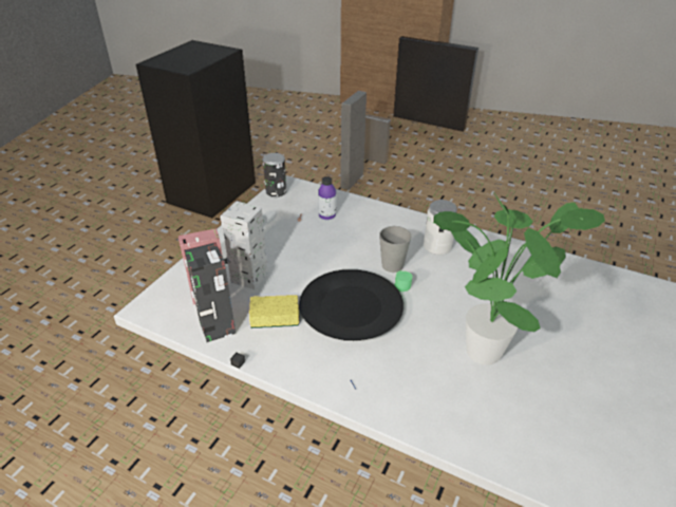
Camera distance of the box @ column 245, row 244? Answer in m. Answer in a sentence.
From where the picture was taken, the box @ column 245, row 244 is about 1.26 m away.

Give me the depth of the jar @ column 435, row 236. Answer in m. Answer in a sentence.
The depth of the jar @ column 435, row 236 is 1.42 m.

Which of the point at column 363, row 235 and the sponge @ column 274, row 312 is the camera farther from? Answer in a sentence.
For the point at column 363, row 235 versus the sponge @ column 274, row 312, the deeper object is the point at column 363, row 235.

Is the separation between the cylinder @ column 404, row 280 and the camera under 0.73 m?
No

